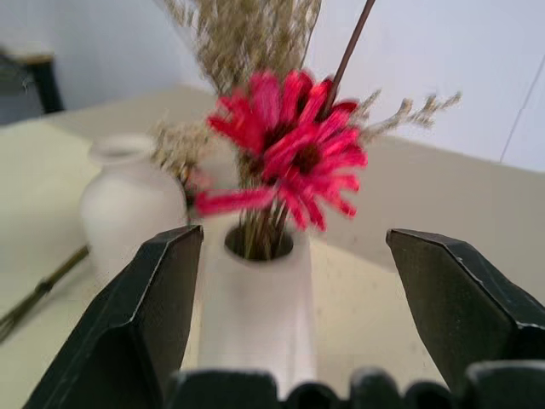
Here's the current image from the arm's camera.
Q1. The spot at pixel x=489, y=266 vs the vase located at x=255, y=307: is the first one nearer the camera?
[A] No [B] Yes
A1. [B]

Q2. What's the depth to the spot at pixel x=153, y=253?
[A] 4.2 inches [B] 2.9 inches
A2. [B]

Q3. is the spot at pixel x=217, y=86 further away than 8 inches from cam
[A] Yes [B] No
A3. [B]

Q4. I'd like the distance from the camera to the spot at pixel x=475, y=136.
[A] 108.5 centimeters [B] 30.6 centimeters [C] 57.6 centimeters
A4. [C]

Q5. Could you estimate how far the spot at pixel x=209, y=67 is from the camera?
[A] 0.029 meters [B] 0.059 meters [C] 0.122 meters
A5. [C]

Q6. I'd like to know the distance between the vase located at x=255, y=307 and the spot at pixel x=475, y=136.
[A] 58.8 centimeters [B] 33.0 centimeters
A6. [A]

